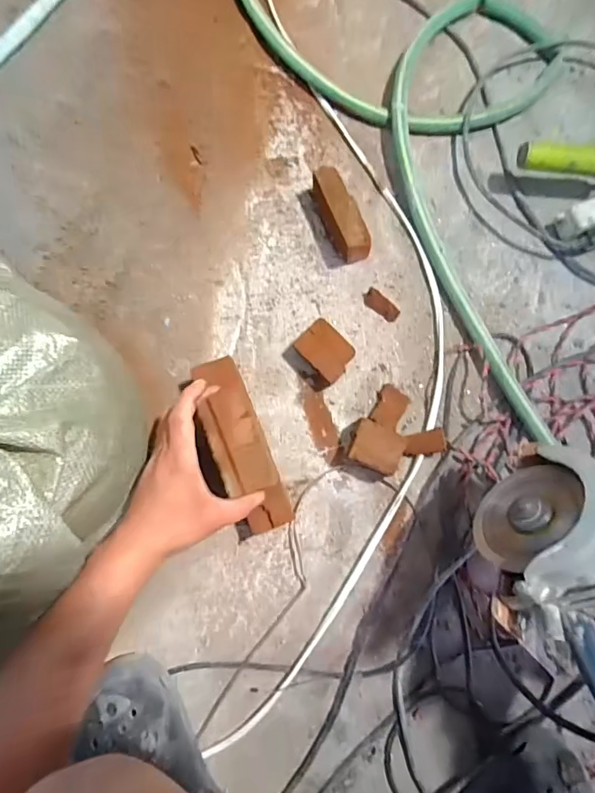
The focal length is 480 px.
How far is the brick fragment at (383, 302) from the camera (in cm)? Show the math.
Endpoints: (365, 292), (397, 319)
Actual span ≈ 4.9 cm
Apparent span = √((397 − 365)² + (319 − 292)²) = 42 px
Distance from the camera = focal length × actual span ÷ apparent span = 480 × 4.9 ÷ 42 = 56.0 cm
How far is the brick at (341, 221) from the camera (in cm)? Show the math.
Endpoints: (319, 167), (359, 261)
Actual span ≈ 12.0 cm
Apparent span = √((359 − 319)² + (261 − 167)²) = 102 px
Distance from the camera = focal length × actual span ÷ apparent span = 480 × 12.0 ÷ 102 = 56.5 cm
